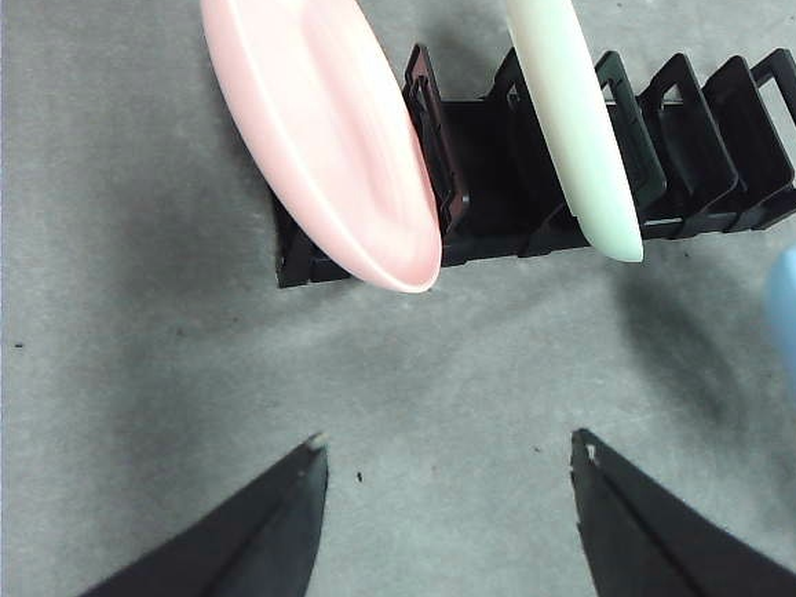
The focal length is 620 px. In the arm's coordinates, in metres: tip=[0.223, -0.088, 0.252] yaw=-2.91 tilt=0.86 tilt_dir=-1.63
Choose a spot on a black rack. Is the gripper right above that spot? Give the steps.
Black rack: pixel (708, 166)
Where the gripper would land: (309, 549)
Offset right in the picture ≈ 0.248 m
Offset up in the picture ≈ 0.256 m
Picture right, in the arm's axes = (cos(yaw), sin(yaw)) = (cos(-2.91), sin(-2.91)) = (-0.973, -0.230)
Picture up, in the arm's axes = (-sin(yaw), cos(yaw)) = (0.230, -0.973)
Move = offset right × picture right + offset up × picture up = 0.248 × (-0.973, -0.230) + 0.256 × (0.230, -0.973) = (-0.182, -0.306) m
Target = tip + move = (0.223, -0.088) + (-0.182, -0.306) = (0.041, -0.394) m
Distance to move = √((-0.182)² + (-0.306)²) = 0.356 m
Lined up (within 0.02 m)? 0.356 ≥ 0.02, so no
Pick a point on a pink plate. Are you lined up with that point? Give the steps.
Pink plate: pixel (305, 73)
Where the gripper would land: (309, 549)
Offset right in the picture ≈ -0.036 m
Offset up in the picture ≈ 0.218 m
Picture right, in the arm's axes = (cos(yaw), sin(yaw)) = (cos(-2.91), sin(-2.91)) = (-0.973, -0.230)
Picture up, in the arm's axes = (-sin(yaw), cos(yaw)) = (0.230, -0.973)
Move = offset right × picture right + offset up × picture up = -0.036 × (-0.973, -0.230) + 0.218 × (0.230, -0.973) = (0.085, -0.204) m
Target = tip + move = (0.223, -0.088) + (0.085, -0.204) = (0.308, -0.292) m
Distance to move = √(0.085² + (-0.204)²) = 0.221 m
Lined up (within 0.02 m)? 0.221 ≥ 0.02, so no
